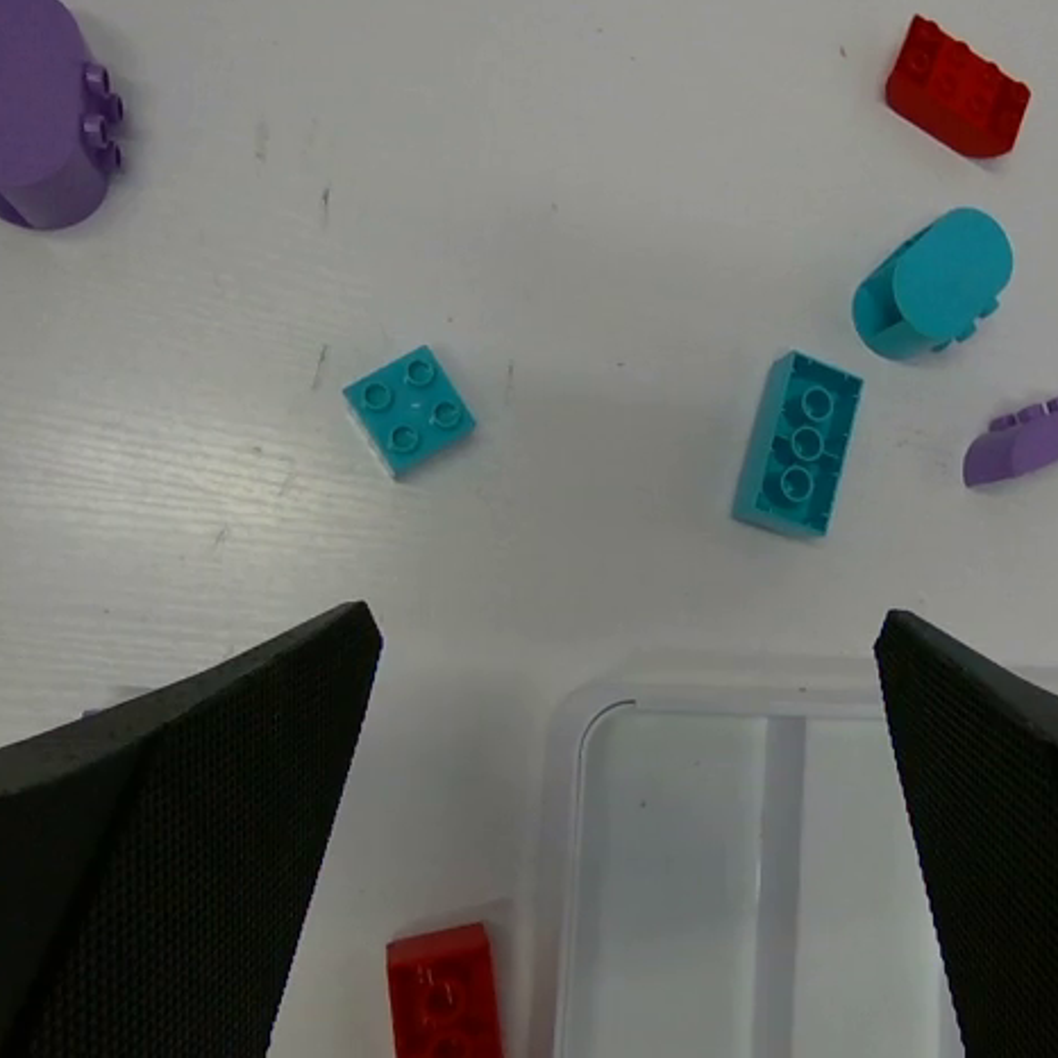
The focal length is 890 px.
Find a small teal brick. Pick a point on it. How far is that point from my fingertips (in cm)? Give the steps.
Where the fingertips would meet: at (621, 624), depth ~ 14.9 cm
Small teal brick: at (788, 480), depth ~ 33.1 cm
Ahead = object depth - fingertip depth = 33.1 - 14.9 = 18.2 cm
Right of the fingertips ~ 5.5 cm
Down from the fingertips ~ -3.2 cm
Straight-line distance = sqrt(ahead**2 + right**2 + down**2) = sqrt(18.2**2 + 5.5**2 + (-3.2)**2) = 19.3 cm
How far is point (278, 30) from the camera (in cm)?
30.7
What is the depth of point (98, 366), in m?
0.280
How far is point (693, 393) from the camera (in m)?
0.340
